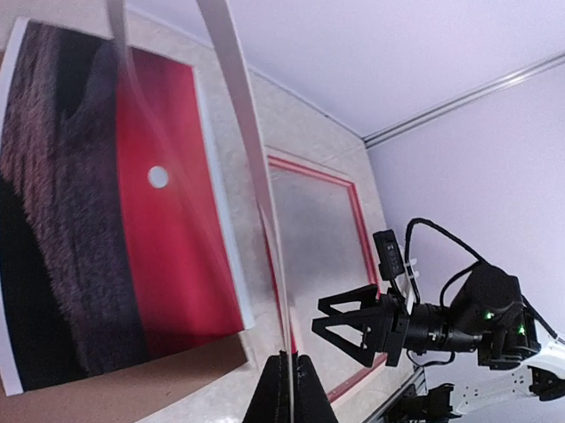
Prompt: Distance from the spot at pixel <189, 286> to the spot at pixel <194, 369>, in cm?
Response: About 9.3 centimetres

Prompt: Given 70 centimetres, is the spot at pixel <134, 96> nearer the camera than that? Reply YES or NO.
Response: YES

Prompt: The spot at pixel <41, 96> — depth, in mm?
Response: About 250 millimetres

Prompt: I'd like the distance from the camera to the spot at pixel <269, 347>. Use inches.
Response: About 15.7 inches

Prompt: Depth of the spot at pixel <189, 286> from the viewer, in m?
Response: About 0.334 metres

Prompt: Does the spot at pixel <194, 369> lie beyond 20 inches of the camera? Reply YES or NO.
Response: NO

